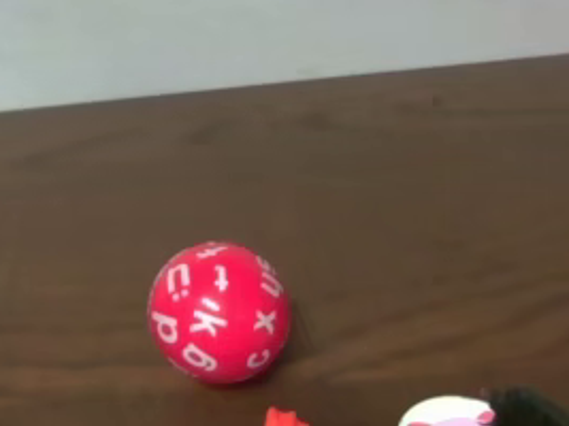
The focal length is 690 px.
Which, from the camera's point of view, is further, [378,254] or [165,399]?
[378,254]

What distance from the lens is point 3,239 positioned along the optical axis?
0.421 meters

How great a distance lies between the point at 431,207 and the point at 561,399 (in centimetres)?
15.0

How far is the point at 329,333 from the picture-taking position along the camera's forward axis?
0.351 m

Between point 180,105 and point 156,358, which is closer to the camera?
point 156,358

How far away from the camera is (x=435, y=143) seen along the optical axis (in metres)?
0.509

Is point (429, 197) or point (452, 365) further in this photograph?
point (429, 197)

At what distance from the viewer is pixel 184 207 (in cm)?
44.8

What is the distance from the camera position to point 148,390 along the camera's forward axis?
319 mm

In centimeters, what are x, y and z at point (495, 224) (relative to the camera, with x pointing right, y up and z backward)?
(11.7, -0.6, -42.5)

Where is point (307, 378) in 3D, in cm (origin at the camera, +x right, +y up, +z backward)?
(0.9, -7.5, -32.7)

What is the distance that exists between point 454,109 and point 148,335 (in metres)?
0.315

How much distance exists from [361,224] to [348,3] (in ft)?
0.783

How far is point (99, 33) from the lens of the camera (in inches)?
22.17

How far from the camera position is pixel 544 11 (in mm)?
615

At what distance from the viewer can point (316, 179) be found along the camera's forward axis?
1.548ft

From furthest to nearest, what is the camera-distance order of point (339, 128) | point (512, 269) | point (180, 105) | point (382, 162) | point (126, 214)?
point (180, 105) > point (339, 128) > point (382, 162) > point (126, 214) > point (512, 269)

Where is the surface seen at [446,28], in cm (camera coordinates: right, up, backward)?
(13.2, 15.6, -61.0)

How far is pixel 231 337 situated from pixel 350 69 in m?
0.382

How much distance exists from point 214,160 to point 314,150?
0.235 ft

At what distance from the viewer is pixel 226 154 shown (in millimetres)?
507

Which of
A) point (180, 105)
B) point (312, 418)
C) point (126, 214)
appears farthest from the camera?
point (180, 105)

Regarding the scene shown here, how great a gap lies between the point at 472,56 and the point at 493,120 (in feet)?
0.368
